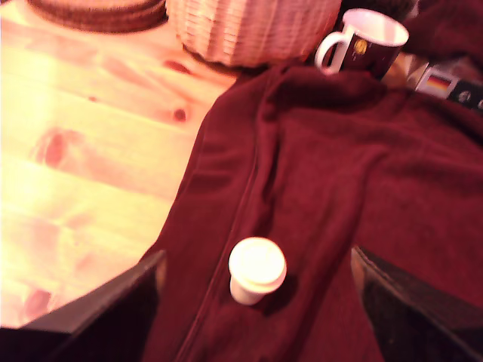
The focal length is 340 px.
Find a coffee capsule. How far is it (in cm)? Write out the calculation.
Pixel: (255, 269)
Endpoints: (255, 236), (259, 300)
Size in the image = √((259 − 255)² + (300 − 236)²) = 64 px
Physical size ≈ 4.3 cm
Distance = focal length × physical size ÷ size in the image = 340 × 4.3 ÷ 64 = 22.8 cm
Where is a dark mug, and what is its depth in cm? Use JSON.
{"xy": [365, 43], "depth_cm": 40.1}
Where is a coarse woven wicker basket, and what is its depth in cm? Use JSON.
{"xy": [252, 29], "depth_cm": 38.6}
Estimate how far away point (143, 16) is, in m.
0.447
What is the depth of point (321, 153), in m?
0.360
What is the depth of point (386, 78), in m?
0.498
